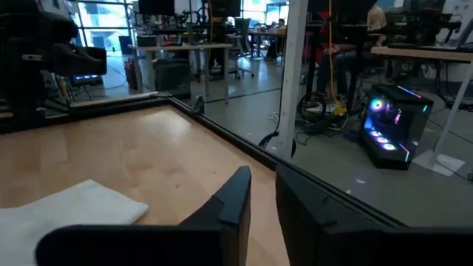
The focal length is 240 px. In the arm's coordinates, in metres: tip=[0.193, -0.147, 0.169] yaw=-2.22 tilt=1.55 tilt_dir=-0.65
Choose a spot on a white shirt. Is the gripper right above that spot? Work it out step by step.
White shirt: pixel (74, 203)
Spot straight below the gripper: below the picture
Gap right in the picture: about -0.249 m
Gap up in the picture: about 0.188 m
Picture right, in the arm's axes = (cos(yaw), sin(yaw)) = (cos(-2.22), sin(-2.22)) = (-0.605, -0.797)
Picture up, in the arm's axes = (-sin(yaw), cos(yaw)) = (0.797, -0.605)
Move = gap right * picture right + gap up * picture up = -0.249 * (-0.605, -0.797) + 0.188 * (0.797, -0.605) = (0.300, 0.085) m
Goal = tip + move = (0.193, -0.147) + (0.300, 0.085) = (0.493, -0.062) m
Distance to move = sqrt(0.300^2 + 0.085^2) = 0.312 m
Lined up (within 0.02 m)? 0.312 >= 0.02, so no
